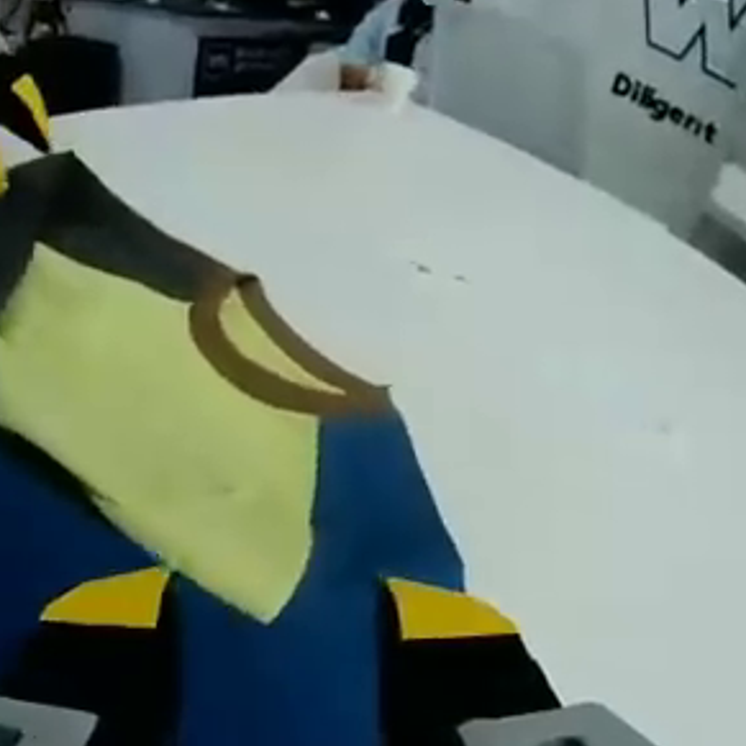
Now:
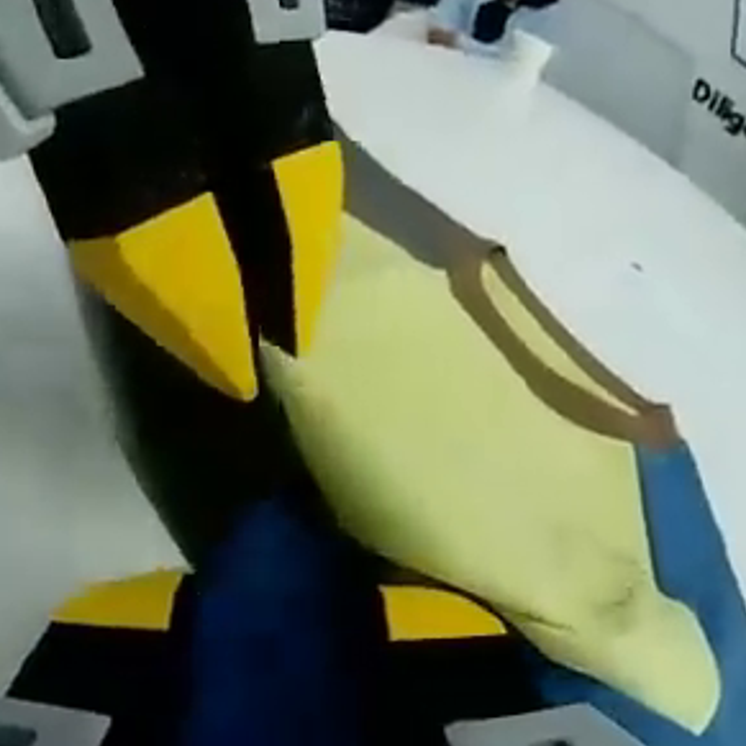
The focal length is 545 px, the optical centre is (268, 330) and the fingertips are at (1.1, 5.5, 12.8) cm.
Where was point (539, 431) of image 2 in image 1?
[219, 408]
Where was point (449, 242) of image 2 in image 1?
[203, 277]
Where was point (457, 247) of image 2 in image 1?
[208, 281]
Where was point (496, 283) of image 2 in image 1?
[235, 306]
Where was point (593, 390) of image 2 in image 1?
[301, 380]
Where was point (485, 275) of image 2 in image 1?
[228, 301]
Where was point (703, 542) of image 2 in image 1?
[393, 490]
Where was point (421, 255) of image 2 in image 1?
[171, 291]
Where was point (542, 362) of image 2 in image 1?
[253, 363]
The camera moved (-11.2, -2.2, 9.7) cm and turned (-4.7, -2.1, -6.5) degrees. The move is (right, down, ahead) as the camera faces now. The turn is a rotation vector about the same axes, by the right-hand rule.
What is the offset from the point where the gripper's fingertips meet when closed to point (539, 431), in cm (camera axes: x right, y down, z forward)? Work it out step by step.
In image 1: (219, 408)
Lens distortion: too large to triangulate
Depth by eye ≈ 17.3 cm
Right of the camera ≈ 9.5 cm
Down from the camera ≈ 3.6 cm
From the fingertips = (right, down, depth) - fingertips = (9.5, 3.6, 17.3) - (1.1, 5.5, 12.8) = (8.4, -1.9, 4.5) cm
If I closed now, would that point be between the fingertips? no
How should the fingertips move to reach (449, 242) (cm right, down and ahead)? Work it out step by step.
In image 1: (203, 277)
Lens distortion: small
With the camera's turn undone = (203, 277) rotated by (4.7, 2.1, 6.5) degrees = (232, 226)
Parallax in x = 232 - 449 = -217 px
Pixels from centre = 232 - 268 = -36 px
Depth = (focal length · move right - pixels from centre · move ahead) / parallax = (545 · (-11.2) - (-36) · 9.7) / (-217) = (-6104 - (-349.2)) / (-217) = -5754.8 / (-217) = 26.5 cm
Right of the camera ≈ 9.2 cm
Down from the camera ≈ -4.5 cm
From the fingertips = (right, down, depth) - fingertips = (9.2, -4.5, 26.5) - (1.1, 5.5, 12.8) = (8.1, -10.0, 13.7) cm
If I closed now, would that point be between the fingertips? no
